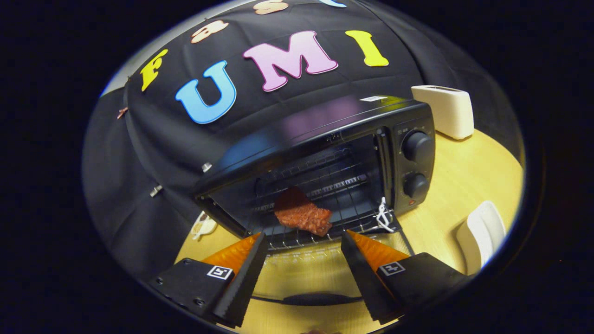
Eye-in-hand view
Prompt: At what distance from the camera does the point at (323, 132) appear? [centimeters]
Response: 12.5

Prompt: At what distance from the camera does the point at (397, 195) appear? [centimeters]
Response: 16.7

Prompt: At what distance from the camera does the point at (268, 262) appear? [centimeters]
Response: 23.5

Prompt: At what distance from the camera does the point at (345, 209) appear? [centimeters]
Response: 23.0

Prompt: At what distance from the camera does the point at (237, 81) appear? [centimeters]
Response: 52.1

Prompt: At what distance from the camera does the point at (385, 141) appear? [centimeters]
Response: 12.7

Prompt: How far into the scene is the point at (371, 269), counting from the camera? [centimeters]
Response: 6.9

Prompt: The point at (397, 195) to the point at (237, 81), how far? [centimeters]
Response: 74.1

